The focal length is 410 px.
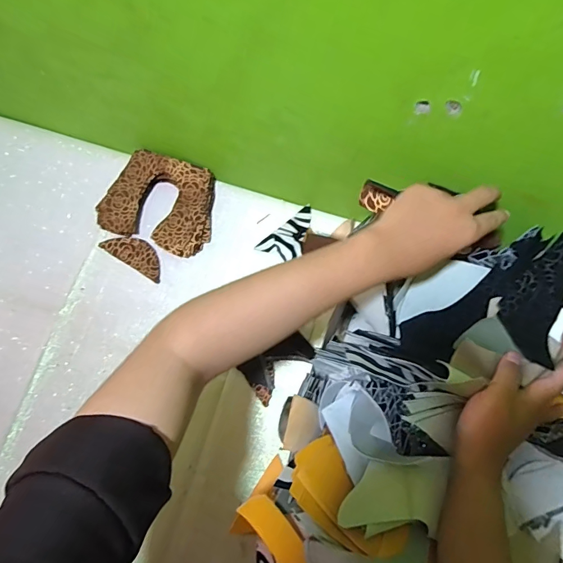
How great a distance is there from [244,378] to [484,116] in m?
0.412

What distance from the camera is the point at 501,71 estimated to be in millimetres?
304

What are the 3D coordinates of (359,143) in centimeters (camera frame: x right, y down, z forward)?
(8.6, -15.2, 45.4)

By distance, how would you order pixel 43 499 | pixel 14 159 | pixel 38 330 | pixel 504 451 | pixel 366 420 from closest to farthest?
pixel 43 499 → pixel 504 451 → pixel 366 420 → pixel 38 330 → pixel 14 159

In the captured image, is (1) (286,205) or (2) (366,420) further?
(1) (286,205)

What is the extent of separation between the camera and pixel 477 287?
0.423 meters

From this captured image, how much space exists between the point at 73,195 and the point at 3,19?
256mm

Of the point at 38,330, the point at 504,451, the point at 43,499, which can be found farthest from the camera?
the point at 38,330

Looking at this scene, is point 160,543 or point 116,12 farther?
point 160,543

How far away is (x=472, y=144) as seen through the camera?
0.389m

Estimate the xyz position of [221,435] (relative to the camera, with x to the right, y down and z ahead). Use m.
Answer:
(-0.080, 0.204, 0.544)

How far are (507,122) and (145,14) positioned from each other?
0.331m

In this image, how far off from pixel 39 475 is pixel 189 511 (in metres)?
0.323

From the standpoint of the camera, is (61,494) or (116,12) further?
(116,12)

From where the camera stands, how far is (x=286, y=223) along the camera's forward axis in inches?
24.40

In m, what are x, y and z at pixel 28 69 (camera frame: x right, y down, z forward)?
(-0.328, -0.275, 0.533)

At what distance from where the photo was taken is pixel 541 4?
251mm

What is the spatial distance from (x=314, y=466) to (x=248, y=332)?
6.10 inches

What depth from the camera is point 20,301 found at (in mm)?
606

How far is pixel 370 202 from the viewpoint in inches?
16.67

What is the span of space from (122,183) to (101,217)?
0.199 feet

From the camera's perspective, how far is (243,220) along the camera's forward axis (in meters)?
0.622

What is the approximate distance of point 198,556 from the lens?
0.500 m
